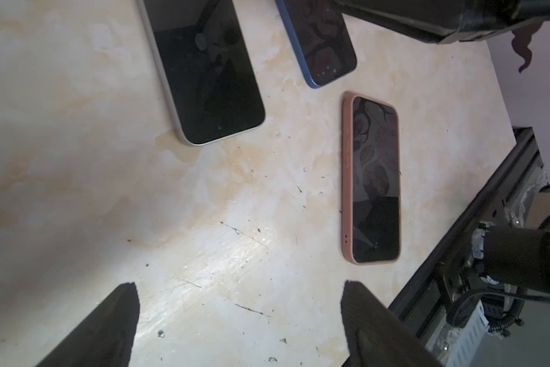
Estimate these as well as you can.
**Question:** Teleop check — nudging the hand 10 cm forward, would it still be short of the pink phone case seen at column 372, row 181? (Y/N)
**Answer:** Y

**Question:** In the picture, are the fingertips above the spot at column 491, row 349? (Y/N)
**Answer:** Y.

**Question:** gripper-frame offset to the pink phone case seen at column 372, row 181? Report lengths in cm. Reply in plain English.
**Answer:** Using the gripper's own axes, the move from the fingertips to the pink phone case seen at column 372, row 181 is 13.4 cm to the right, 5.8 cm down and 15.9 cm forward.

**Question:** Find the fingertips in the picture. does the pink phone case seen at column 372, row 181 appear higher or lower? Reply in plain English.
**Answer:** In the picture, the pink phone case seen at column 372, row 181 appears higher than the fingertips.

